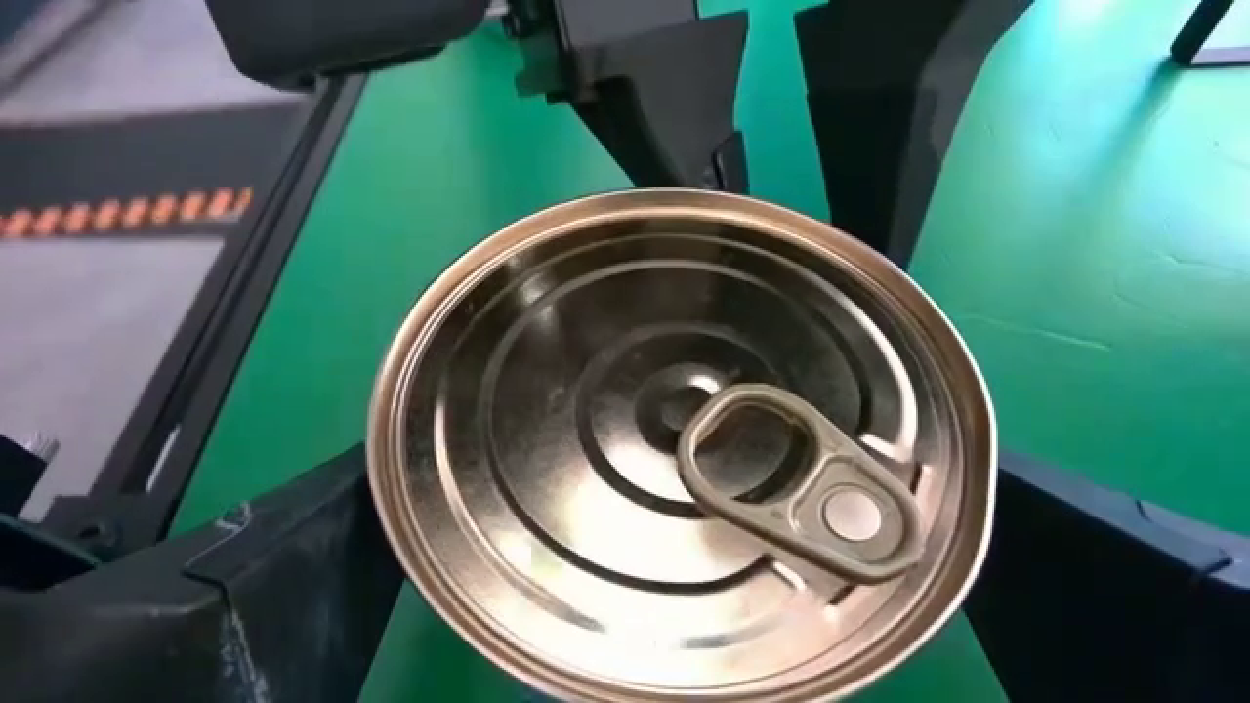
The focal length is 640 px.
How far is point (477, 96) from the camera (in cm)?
22.8
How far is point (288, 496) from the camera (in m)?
0.076
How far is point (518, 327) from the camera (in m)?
0.093
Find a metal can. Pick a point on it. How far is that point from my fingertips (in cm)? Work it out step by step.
Where the fingertips would meet: at (685, 460), depth ≈ 10.9 cm
Metal can: at (745, 573), depth ≈ 7.8 cm
Forward = object depth - fingertip depth = 7.8 - 10.9 = -3.1 cm
Right of the fingertips ≈ 0.4 cm
Down from the fingertips ≈ 0.9 cm
Straight-line distance = √(forward² + right² + down²) = √((-3.1)² + 0.4² + 0.9²) = 3.3 cm
